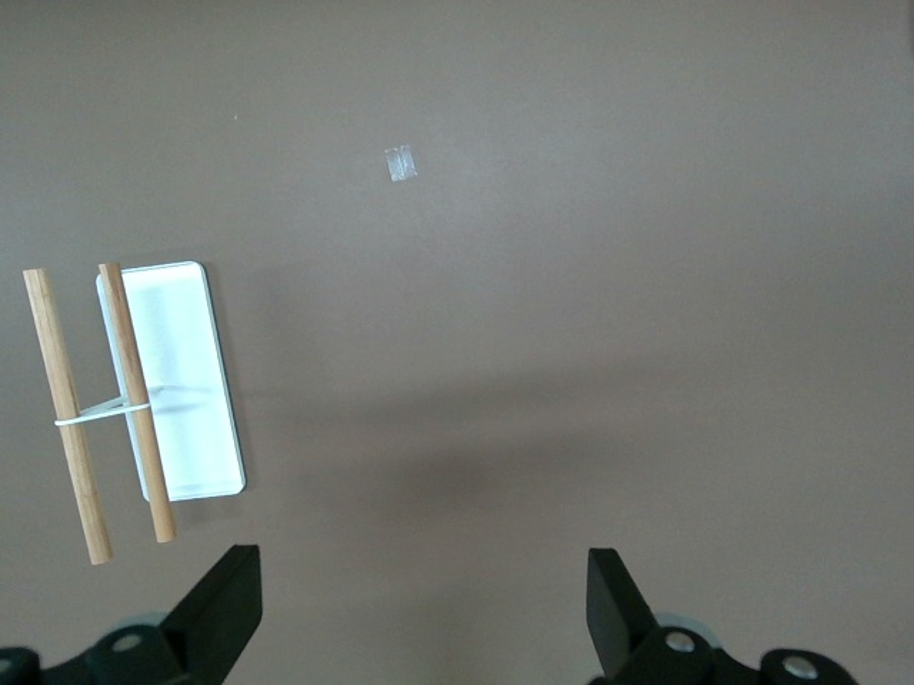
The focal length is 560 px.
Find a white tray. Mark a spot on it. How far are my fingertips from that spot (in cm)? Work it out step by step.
Where the fingertips would meet: pixel (426, 557), depth ≈ 16.4 cm
White tray: pixel (169, 300), depth ≈ 54.6 cm
Ahead = object depth - fingertip depth = 54.6 - 16.4 = 38.2 cm
Right of the fingertips ≈ -27.9 cm
Down from the fingertips ≈ -11.0 cm
Distance = sqrt(ahead^2 + right^2 + down^2) = sqrt(38.2^2 + (-27.9)^2 + (-11.0)^2) = 48.6 cm
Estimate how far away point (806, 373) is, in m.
0.549
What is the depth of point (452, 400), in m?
0.559
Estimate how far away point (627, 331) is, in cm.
54.5
